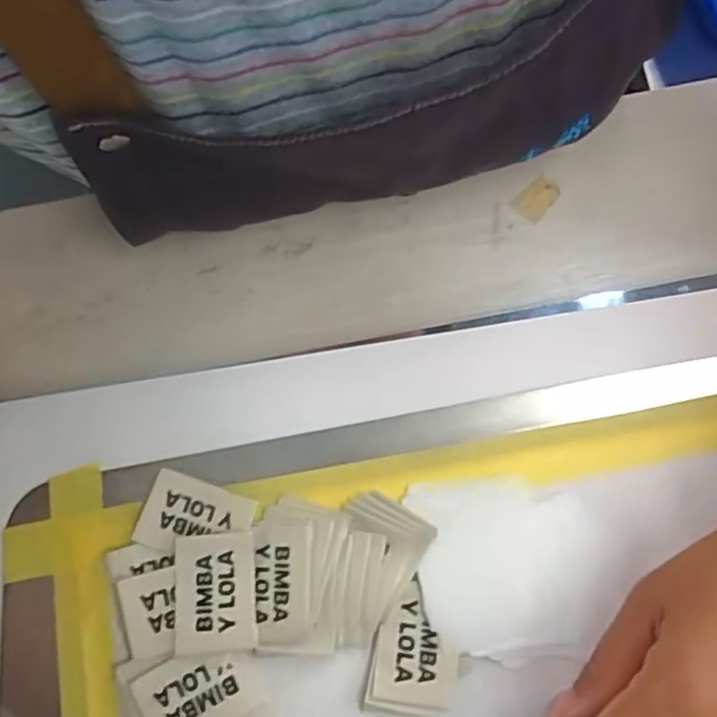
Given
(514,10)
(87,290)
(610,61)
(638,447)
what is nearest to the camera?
(514,10)

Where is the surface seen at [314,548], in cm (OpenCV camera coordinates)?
(-1.9, 8.2, 28.2)

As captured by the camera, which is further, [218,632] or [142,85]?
[218,632]

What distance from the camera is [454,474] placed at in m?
0.301

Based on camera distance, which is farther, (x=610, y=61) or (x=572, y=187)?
(x=572, y=187)

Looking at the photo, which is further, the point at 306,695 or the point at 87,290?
the point at 87,290

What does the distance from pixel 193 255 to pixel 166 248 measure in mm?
15

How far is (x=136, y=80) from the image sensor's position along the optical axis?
0.786ft

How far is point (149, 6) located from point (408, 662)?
27.2 centimetres

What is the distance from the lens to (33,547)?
0.298m

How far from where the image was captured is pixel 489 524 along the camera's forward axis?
29.2cm

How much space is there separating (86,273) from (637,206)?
29.7 cm

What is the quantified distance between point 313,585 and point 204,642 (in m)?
0.052

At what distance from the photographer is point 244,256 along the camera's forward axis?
351 millimetres

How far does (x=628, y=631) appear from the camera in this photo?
0.822 ft

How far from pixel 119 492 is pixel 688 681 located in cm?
24.0

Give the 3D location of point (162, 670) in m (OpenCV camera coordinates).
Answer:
(-0.083, 0.133, 0.275)

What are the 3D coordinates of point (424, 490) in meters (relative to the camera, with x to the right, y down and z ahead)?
(0.030, 0.060, 0.297)

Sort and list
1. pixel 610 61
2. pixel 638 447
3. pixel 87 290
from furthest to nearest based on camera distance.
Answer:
pixel 87 290 → pixel 638 447 → pixel 610 61

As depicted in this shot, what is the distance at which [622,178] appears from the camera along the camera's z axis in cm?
35.3

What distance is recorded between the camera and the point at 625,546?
0.943ft

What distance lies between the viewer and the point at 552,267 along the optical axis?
34.4 cm

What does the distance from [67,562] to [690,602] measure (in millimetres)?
260
